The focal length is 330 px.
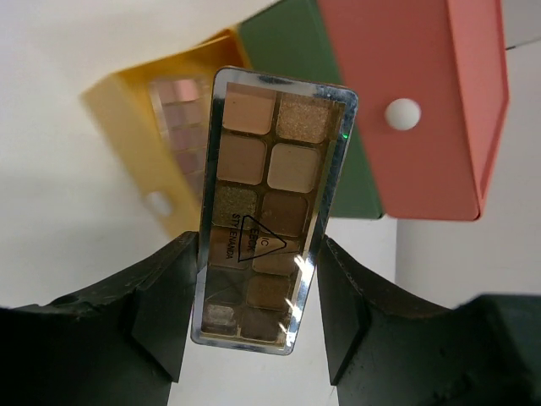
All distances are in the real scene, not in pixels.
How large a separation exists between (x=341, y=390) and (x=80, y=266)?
8.43 inches

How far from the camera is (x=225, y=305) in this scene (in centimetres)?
15.2

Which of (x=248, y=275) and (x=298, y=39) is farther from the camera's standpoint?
(x=298, y=39)

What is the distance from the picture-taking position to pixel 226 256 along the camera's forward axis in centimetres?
14.2

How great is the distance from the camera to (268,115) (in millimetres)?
117

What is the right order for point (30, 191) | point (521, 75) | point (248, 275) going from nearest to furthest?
point (248, 275) < point (30, 191) < point (521, 75)

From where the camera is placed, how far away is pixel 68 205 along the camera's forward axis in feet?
0.769

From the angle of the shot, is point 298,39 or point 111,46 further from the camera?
point 111,46

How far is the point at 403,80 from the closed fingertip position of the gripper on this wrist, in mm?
146

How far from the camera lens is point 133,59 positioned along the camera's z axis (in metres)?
0.274

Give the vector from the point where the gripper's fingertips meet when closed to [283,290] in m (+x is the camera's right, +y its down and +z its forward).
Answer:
(0.012, 0.022, 0.002)

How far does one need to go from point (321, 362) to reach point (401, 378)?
0.467 meters

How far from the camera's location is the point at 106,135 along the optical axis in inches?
9.93

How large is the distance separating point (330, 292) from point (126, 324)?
0.217ft

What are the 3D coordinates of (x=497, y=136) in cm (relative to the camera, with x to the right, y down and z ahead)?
(20.6, -6.3, 29.8)

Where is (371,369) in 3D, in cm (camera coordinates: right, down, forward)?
(2.1, 3.5, 7.0)

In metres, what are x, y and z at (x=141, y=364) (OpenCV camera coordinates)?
(-0.033, 0.040, 0.083)

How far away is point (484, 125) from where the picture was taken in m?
0.270

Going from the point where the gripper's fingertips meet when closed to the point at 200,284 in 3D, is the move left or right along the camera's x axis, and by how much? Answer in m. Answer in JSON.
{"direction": "left", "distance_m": 0.025}

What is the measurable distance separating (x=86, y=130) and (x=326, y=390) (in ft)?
1.533

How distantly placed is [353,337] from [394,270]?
66.8cm

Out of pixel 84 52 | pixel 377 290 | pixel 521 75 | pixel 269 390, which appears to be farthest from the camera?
pixel 521 75

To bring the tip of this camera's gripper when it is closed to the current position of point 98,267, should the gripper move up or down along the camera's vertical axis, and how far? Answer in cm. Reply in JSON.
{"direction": "down", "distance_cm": 3.0}

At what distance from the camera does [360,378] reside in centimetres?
7.8

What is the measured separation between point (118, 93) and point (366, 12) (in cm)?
16.0

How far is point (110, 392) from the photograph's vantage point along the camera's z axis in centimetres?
7.2

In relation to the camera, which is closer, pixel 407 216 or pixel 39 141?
pixel 39 141
